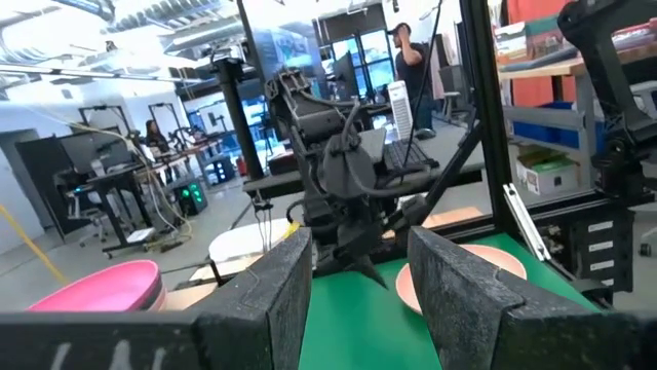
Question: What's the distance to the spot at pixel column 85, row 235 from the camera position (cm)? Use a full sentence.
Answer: From the viewpoint of this photo, the spot at pixel column 85, row 235 is 450.4 centimeters away.

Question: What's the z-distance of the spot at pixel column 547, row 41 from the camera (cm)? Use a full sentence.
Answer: The spot at pixel column 547, row 41 has a depth from the camera of 258.0 centimeters.

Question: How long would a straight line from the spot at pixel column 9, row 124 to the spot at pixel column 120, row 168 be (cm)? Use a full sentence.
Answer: The estimated distance from the spot at pixel column 120, row 168 to the spot at pixel column 9, row 124 is 238.5 centimeters.

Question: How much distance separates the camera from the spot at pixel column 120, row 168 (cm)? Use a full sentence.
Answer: The spot at pixel column 120, row 168 sits 368.2 centimeters from the camera.

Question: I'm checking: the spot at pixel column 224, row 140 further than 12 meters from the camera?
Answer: Nope.

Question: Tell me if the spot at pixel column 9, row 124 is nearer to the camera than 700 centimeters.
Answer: Yep.

